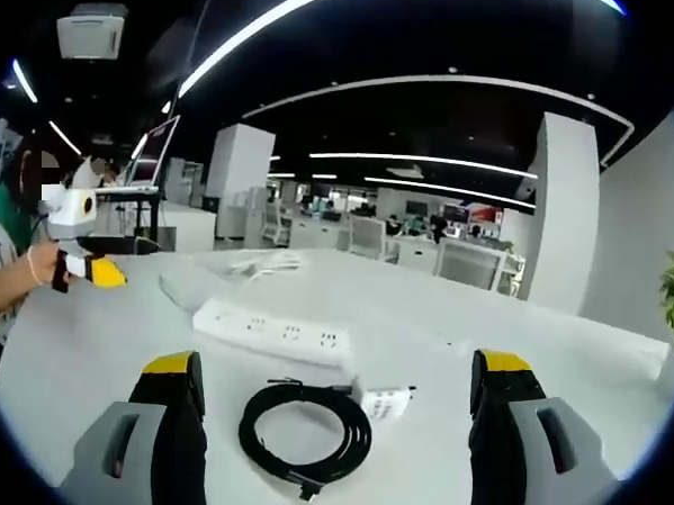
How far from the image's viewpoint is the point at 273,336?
0.271m

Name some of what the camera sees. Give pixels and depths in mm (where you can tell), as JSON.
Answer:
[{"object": "wide white smooth desk", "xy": [115, 353]}, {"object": "long white plastic power strip", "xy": [273, 332], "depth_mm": 278}, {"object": "small white charger", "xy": [387, 402], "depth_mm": 176}, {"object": "coiled black cable", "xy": [305, 427]}]

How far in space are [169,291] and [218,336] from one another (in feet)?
0.611

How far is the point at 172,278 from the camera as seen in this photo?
1.388 ft

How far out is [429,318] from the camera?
1.623 feet

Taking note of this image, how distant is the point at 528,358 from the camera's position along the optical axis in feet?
1.029

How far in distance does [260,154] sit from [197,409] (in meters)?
5.159

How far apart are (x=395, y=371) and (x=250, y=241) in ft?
12.765

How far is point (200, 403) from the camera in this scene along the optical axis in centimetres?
7.1

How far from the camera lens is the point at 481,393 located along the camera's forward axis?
73 mm

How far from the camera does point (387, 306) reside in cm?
53.0

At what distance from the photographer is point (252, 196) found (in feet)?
13.010

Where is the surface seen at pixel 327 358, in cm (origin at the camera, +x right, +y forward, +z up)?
(-1.1, 26.0, -12.4)

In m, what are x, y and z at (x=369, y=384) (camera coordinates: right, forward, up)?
(0.038, 0.244, -0.153)

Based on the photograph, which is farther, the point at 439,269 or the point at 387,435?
the point at 439,269

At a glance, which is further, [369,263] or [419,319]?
[369,263]

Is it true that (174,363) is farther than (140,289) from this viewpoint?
No

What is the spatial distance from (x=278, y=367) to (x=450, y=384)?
0.740ft
